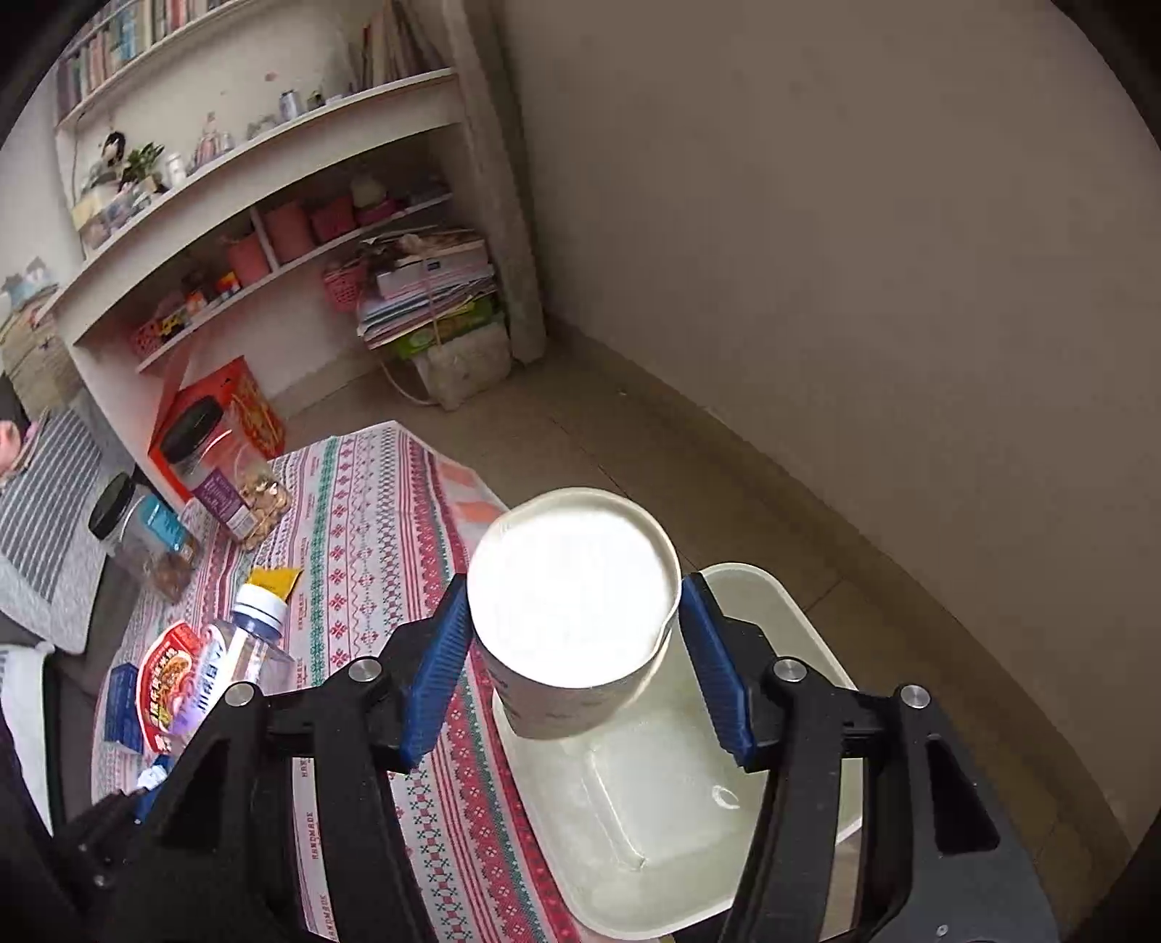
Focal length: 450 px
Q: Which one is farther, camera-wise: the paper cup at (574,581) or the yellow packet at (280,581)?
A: yellow packet
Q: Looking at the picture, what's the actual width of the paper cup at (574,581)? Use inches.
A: 1.9
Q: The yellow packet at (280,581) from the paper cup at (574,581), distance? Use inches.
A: 16.3
